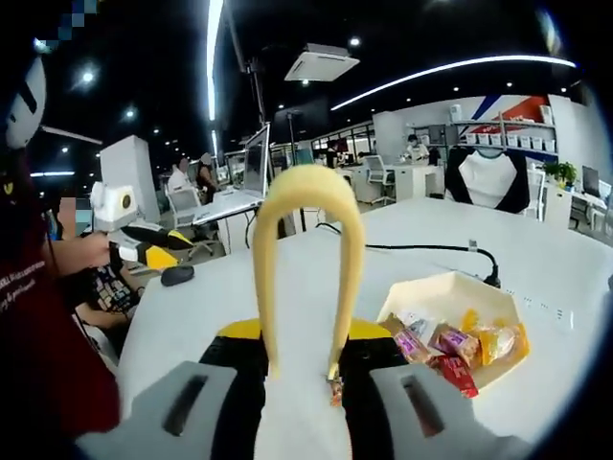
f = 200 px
Does the gap between the lens and the point at (330, 62) exceed 400 centimeters? Answer in JSON. -> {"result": false}
Say the depth of the point at (368, 282). In cm, please. Answer in JSON. -> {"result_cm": 33.7}
Next, the distance between the point at (336, 234) and the point at (219, 324). In cm, please. Answer in JSON. -> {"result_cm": 40.9}
Camera distance of the point at (336, 234), in cm? Answer in JSON. -> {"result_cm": 58.7}
Tell me how far into the scene the point at (219, 324) sits, measured from the camera. In cm, please. Answer in JSON. -> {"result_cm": 27.7}
Depth estimate for the point at (298, 333), please. In cm, please. Answer in JSON. -> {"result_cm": 24.7}
